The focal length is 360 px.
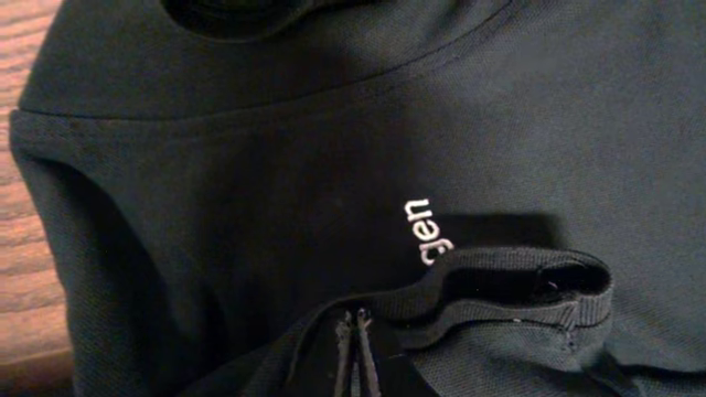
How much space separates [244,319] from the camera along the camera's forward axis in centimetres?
11.9

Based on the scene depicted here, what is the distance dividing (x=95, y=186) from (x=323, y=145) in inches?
3.11

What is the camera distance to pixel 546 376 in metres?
0.115

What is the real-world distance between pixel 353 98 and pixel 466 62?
4.1 cm

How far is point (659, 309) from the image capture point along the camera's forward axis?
12.5cm

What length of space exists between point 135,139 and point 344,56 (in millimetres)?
77

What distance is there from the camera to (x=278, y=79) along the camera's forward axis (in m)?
0.126

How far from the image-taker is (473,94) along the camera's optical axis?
127 millimetres

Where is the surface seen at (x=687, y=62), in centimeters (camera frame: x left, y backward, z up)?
(-11.9, -12.8, 4.9)

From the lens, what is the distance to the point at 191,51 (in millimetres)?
124

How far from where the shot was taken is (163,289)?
117mm

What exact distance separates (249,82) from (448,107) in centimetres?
7.0

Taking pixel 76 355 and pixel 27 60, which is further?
pixel 27 60

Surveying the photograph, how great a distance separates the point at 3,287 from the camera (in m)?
0.123

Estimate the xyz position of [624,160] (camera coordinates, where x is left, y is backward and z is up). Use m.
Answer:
(-0.097, -0.128, 0.014)
